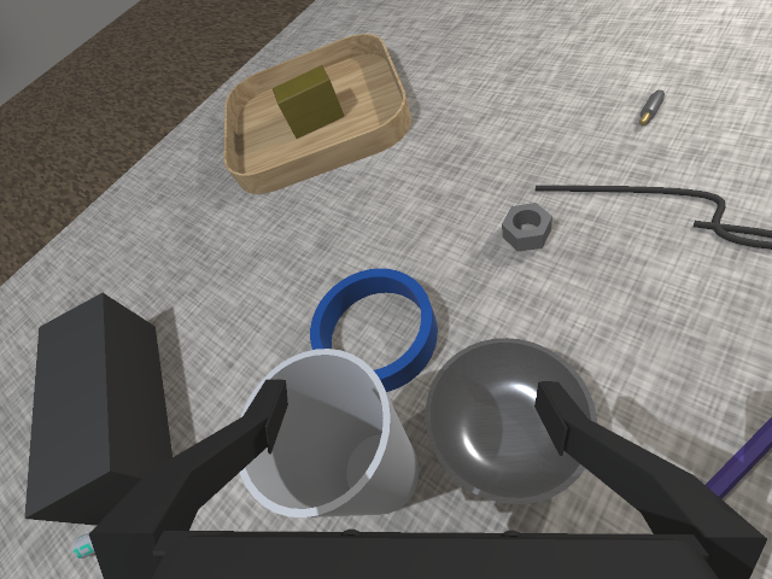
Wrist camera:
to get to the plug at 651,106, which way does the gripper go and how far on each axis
Right: 21.2 cm, up: 10.7 cm, forward: 25.5 cm.
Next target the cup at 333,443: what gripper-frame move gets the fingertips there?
Left: 4.2 cm, down: 8.6 cm, forward: 7.2 cm.
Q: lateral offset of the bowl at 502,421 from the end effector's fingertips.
Right: 6.2 cm.
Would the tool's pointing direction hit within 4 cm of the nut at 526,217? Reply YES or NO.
NO.
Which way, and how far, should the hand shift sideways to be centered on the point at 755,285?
Right: 22.6 cm.
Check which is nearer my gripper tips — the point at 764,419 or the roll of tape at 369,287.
The roll of tape at 369,287.
